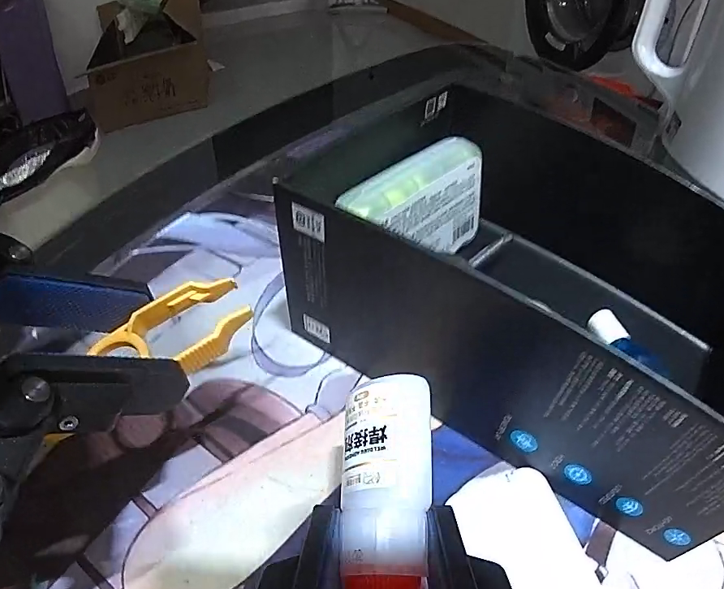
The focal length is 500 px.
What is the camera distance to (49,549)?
13.7 cm

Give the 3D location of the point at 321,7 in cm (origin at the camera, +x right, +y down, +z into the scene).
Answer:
(-20.8, -145.8, 220.1)

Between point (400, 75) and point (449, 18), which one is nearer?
point (400, 75)

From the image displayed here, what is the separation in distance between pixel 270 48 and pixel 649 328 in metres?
1.913

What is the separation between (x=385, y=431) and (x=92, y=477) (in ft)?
0.392

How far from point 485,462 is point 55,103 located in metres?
1.644

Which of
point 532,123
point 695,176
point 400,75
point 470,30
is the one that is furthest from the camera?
point 470,30

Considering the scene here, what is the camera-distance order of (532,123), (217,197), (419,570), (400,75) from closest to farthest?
(419,570) < (532,123) < (217,197) < (400,75)

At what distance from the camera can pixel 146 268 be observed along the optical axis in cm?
23.5

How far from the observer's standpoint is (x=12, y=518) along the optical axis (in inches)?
5.64

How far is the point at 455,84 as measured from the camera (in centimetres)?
21.8

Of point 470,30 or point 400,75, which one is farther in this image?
point 470,30

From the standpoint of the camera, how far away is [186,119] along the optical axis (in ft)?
4.400

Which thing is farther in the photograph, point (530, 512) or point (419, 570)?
point (530, 512)

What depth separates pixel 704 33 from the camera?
0.301 m

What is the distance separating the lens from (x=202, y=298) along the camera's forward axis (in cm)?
15.5

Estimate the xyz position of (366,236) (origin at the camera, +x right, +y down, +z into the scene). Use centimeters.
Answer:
(0.1, -1.7, 14.2)

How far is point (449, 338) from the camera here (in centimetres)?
14.8

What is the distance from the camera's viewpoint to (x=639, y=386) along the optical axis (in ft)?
0.361

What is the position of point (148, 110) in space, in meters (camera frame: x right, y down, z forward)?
(-0.625, -0.574, 1.326)

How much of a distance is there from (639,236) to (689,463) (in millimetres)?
124

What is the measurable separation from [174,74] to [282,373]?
1.367 metres

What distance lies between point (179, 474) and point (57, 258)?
0.170m
